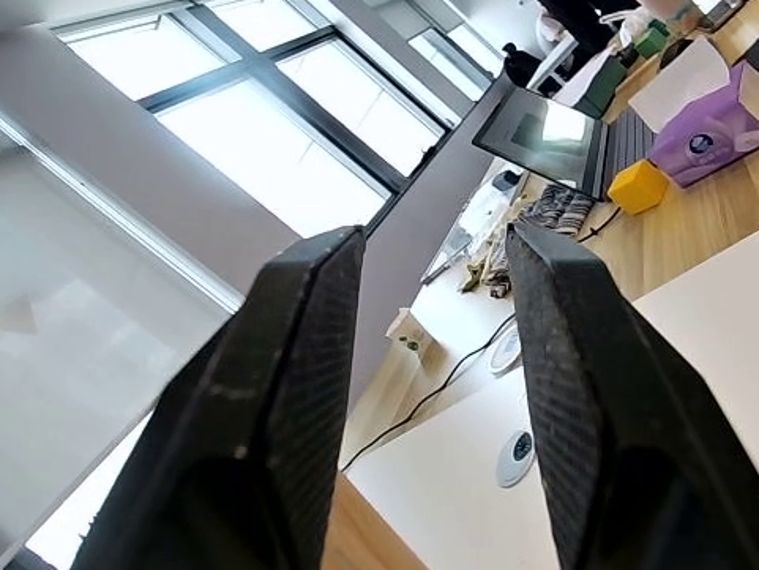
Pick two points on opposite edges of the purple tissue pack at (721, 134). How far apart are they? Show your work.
Real span ≈ 8.1 cm
Edge pixels: (693, 100), (739, 156)
Apparent span = sqrt((739 - 693)^2 + (156 - 100)^2) = 72 px
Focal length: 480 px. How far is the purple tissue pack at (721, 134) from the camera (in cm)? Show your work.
Distance = focal length * real span / apparent span = 480 * 8.1 / 72 = 54.0 cm
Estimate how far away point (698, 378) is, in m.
0.061
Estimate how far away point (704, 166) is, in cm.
56.1
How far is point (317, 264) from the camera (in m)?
0.074
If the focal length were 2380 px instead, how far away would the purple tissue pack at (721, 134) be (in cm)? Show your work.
Distance = focal length * real span / apparent span = 2380 * 8.1 / 72 = 267.8 cm
